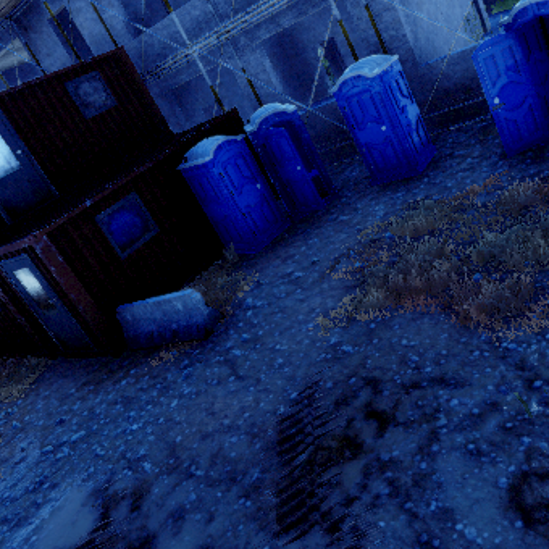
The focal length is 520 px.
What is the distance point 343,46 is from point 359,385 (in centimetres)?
1817

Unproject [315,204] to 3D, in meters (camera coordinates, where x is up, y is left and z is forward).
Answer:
(1.54, -0.89, 10.82)

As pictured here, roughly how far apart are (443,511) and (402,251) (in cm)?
383

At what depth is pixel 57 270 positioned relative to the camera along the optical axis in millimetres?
8889

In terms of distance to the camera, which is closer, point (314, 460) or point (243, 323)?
point (314, 460)

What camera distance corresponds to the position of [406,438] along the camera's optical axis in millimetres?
4777

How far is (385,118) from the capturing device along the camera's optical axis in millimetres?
9766

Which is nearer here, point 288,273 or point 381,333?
point 381,333

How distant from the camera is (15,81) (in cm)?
2510

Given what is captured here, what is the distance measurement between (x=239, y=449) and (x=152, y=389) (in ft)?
8.31

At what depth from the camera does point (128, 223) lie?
10.00 metres

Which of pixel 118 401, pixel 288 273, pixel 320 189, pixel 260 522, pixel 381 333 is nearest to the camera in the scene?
pixel 260 522

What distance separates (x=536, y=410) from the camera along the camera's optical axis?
4.34 m

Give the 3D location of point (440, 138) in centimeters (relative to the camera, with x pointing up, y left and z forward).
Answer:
(317, -382, 1145)

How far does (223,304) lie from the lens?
9.25 meters

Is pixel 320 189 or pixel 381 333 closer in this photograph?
pixel 381 333

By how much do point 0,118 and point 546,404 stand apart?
11164mm

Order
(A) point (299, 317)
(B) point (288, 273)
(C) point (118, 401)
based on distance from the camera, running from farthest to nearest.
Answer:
(B) point (288, 273) > (C) point (118, 401) > (A) point (299, 317)

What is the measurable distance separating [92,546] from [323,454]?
2623 millimetres

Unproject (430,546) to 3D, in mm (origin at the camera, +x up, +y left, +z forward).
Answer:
(-1944, -1142, 3933)

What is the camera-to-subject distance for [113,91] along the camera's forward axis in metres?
12.9

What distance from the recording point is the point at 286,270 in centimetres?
927

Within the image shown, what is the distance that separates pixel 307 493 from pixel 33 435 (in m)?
5.61
